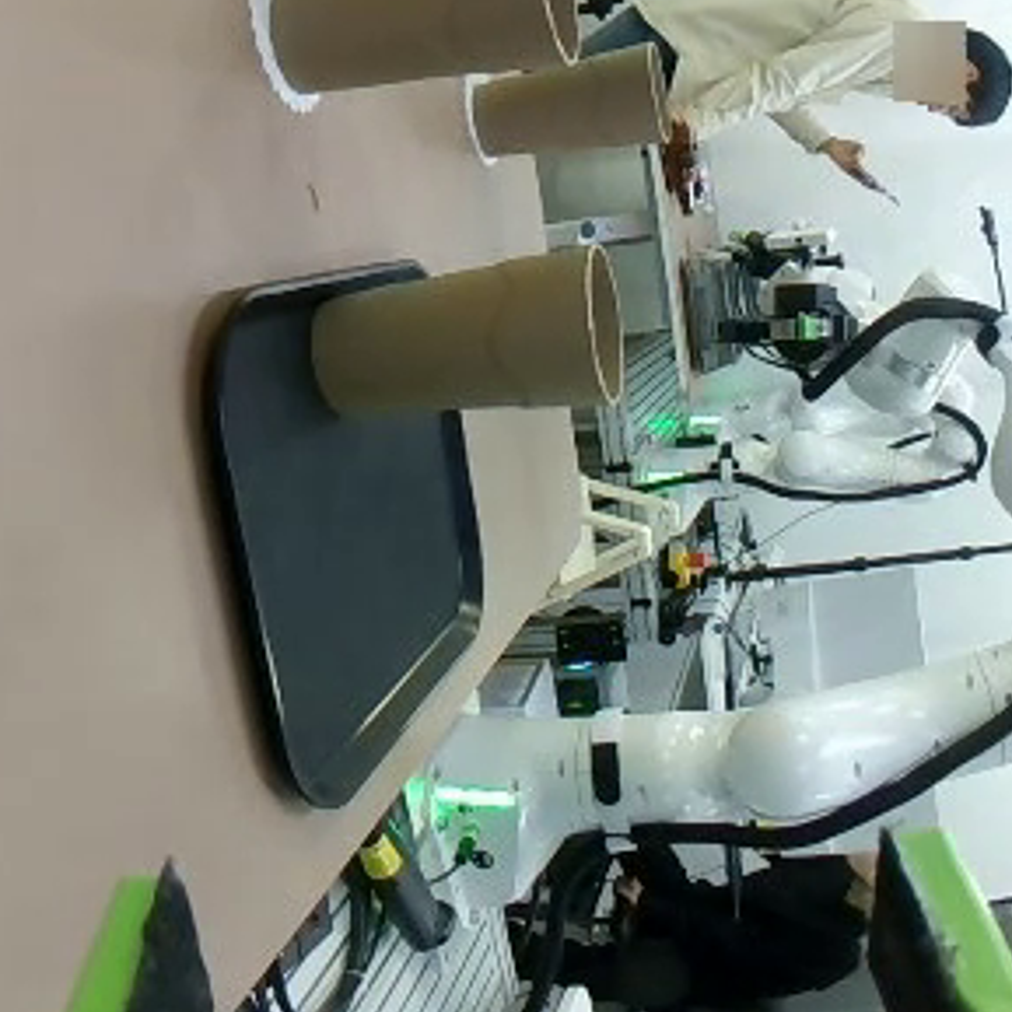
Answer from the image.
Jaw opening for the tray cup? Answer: 7.1cm
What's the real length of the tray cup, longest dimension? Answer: 16.7cm
